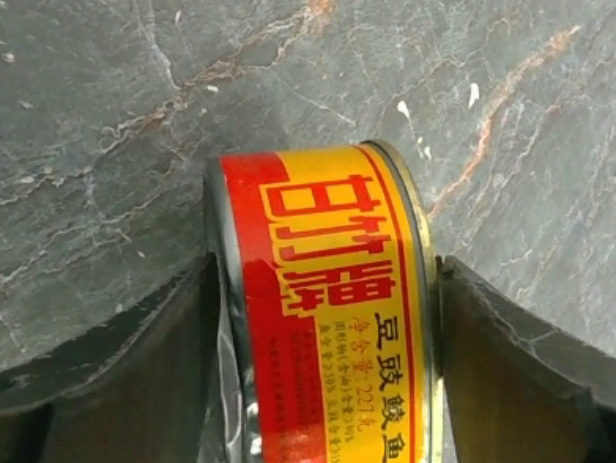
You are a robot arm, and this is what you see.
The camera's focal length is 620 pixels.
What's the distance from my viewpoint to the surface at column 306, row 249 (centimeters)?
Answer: 12.4 centimeters
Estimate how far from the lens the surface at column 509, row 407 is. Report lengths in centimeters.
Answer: 8.9 centimeters
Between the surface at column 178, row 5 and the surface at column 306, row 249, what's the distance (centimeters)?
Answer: 8.4 centimeters
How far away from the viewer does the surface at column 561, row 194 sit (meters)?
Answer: 0.337 meters
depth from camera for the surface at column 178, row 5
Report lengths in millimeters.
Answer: 165 millimeters
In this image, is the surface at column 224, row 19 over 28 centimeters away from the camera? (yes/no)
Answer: no
